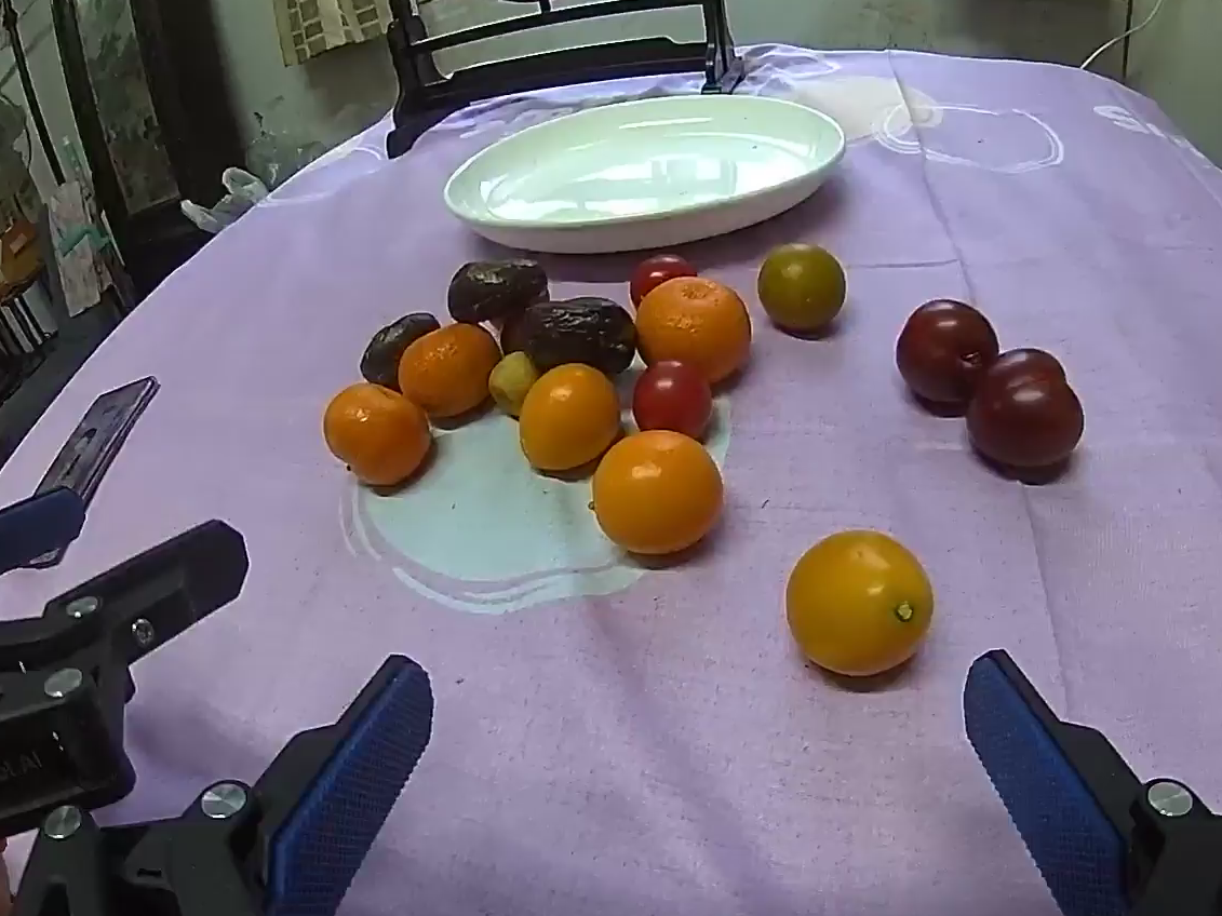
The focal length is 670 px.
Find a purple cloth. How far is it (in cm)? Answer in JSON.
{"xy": [670, 885], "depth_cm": 13.7}
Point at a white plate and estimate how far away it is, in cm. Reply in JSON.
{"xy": [657, 172], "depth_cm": 42.6}
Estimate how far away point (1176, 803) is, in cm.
6.0
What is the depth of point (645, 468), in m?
0.195
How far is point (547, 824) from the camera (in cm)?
15.0
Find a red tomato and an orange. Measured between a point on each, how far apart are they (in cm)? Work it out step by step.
Red tomato: at (670, 396), depth: about 23.1 cm
Orange: at (657, 484), depth: about 19.3 cm
Difference across the image: about 3.0 cm
Depth difference = 23.1 - 19.3 = 3.8 cm
Total distance = sqrt(difference across the image^2 + depth difference^2) = sqrt(3.0^2 + 3.8^2) = 4.8 cm
